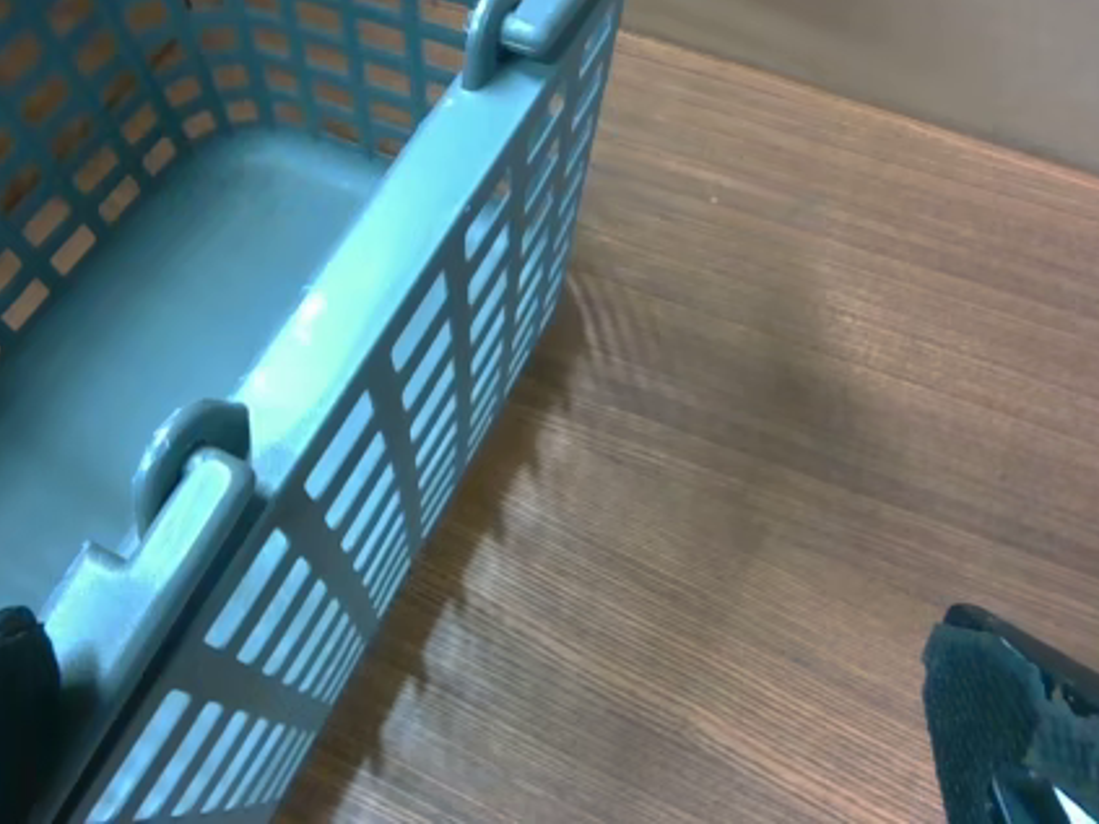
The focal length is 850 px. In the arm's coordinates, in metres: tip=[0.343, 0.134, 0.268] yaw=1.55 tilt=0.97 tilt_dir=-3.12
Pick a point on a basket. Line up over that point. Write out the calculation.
Basket: at (105, 185)
Spot straight below the gripper: (537, 781)
Offset right in the image ≈ -0.222 m
Offset up in the image ≈ 0.275 m
Image right, in the arm's axes = (cos(yaw), sin(yaw)) = (cos(1.55), sin(1.55)) = (0.021, 1.000)
Image up, in the arm's axes = (-sin(yaw), cos(yaw)) = (-1.000, 0.021)
Move = offset right × image right + offset up × image up = -0.222 × (0.021, 1.000) + 0.275 × (-1.000, 0.021) = (-0.280, -0.216) m
Target = tip + move = (0.343, 0.134) + (-0.280, -0.216) = (0.063, -0.082) m
Length of the move = √((-0.280)² + (-0.216)²) = 0.354 m
Lined up before moving (within 0.02 m)? 0.354 ≥ 0.02, so no
